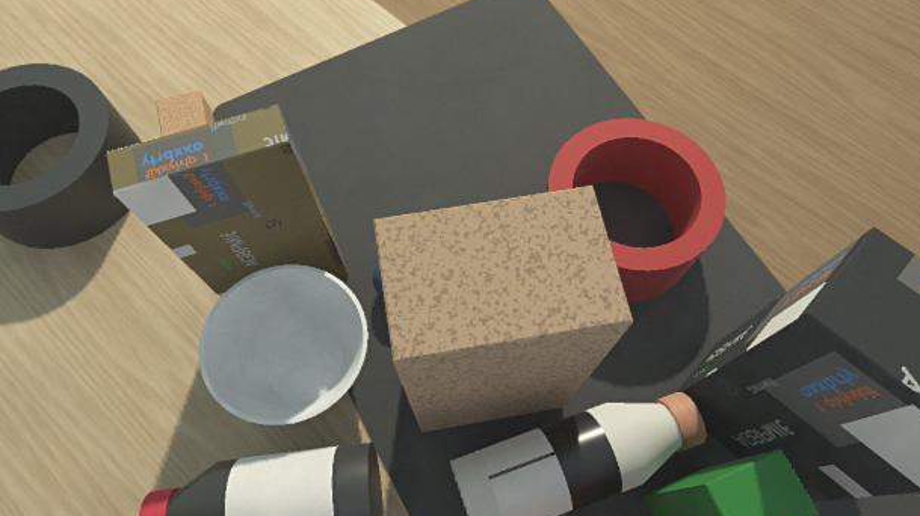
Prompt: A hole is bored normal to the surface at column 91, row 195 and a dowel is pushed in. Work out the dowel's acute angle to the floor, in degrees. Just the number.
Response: 0

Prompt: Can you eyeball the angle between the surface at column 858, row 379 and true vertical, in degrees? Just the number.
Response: 0

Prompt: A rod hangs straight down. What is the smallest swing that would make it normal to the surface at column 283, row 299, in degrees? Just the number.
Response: 67

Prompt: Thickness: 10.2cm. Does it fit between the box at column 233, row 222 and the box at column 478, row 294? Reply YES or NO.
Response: NO

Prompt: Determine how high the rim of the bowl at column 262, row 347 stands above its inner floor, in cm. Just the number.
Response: 4.6

